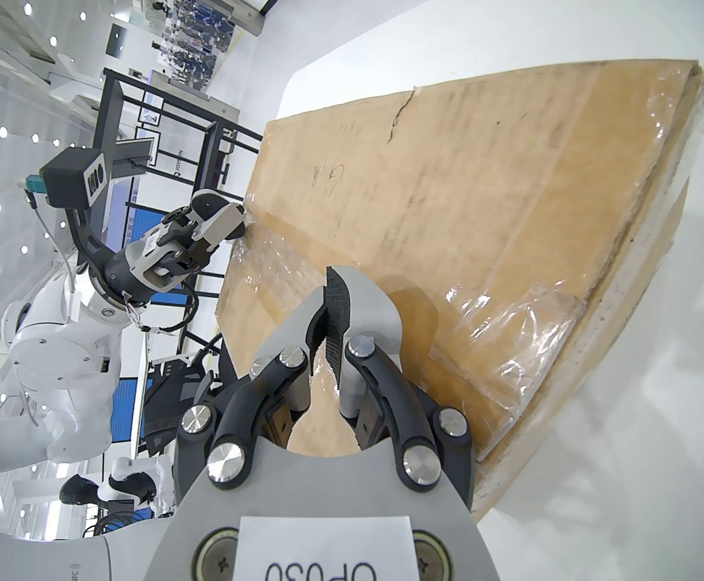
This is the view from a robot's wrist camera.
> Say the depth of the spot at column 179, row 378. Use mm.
1365 mm
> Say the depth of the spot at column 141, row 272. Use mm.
253 mm
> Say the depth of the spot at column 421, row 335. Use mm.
100 mm
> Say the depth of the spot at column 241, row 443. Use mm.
61 mm
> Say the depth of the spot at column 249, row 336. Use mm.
241 mm
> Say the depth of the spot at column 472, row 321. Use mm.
84 mm
